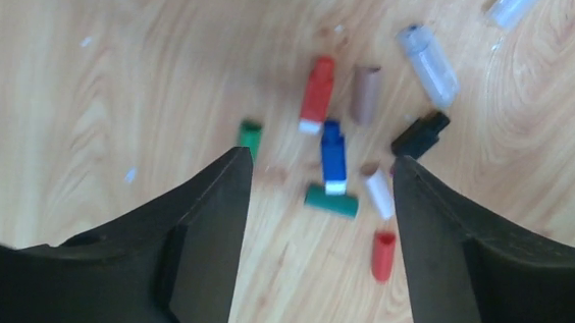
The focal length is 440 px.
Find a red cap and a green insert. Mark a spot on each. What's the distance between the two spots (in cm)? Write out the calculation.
Red cap: pixel (384, 237), depth ≈ 26.2 cm
Green insert: pixel (342, 203), depth ≈ 25.2 cm
Difference across the image ≈ 3.5 cm
Depth difference = 26.2 - 25.2 = 1.0 cm
Straight-line distance = √(difference across the image² + depth difference²) = √(3.5² + 1.0²) = 3.6 cm
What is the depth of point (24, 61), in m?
0.24
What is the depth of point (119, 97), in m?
0.24
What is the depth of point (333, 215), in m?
0.27
